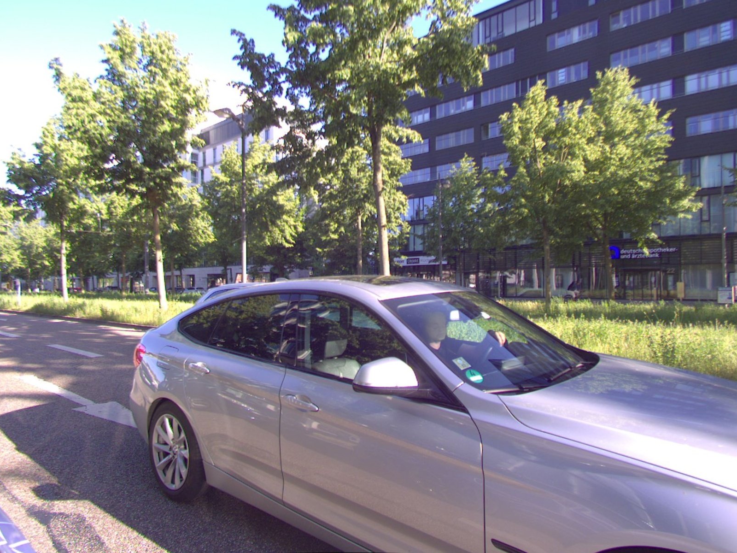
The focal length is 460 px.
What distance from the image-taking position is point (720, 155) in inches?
1415

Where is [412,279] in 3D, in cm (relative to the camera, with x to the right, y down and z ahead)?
(26, 2, 273)

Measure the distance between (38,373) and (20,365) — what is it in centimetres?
132

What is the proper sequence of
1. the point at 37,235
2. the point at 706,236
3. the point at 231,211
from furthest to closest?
1. the point at 37,235
2. the point at 706,236
3. the point at 231,211

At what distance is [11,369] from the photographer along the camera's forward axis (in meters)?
7.94

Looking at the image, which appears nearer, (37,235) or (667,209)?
(667,209)

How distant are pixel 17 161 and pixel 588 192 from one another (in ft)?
83.7

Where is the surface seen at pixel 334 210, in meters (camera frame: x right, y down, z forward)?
(-1.90, -3.48, 25.03)

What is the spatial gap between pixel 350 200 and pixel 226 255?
30534 millimetres

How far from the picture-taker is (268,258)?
1674 inches

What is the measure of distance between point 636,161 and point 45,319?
30.4 metres

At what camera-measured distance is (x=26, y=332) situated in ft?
48.1

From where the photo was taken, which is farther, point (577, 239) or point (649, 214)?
point (577, 239)

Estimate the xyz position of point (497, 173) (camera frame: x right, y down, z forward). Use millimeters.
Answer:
(5216, -4073, 18975)

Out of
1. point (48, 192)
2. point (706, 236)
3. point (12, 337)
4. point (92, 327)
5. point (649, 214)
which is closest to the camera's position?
point (12, 337)

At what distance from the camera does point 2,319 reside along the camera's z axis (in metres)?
21.1

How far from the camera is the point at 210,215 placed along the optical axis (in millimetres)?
30813

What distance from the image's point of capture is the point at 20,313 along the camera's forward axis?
74.6 feet

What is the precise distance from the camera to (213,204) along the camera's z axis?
3153cm

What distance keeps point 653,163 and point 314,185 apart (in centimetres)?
2196

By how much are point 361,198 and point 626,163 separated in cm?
1687

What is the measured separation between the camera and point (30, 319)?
67.7 feet

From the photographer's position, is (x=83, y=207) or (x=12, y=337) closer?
(x=12, y=337)
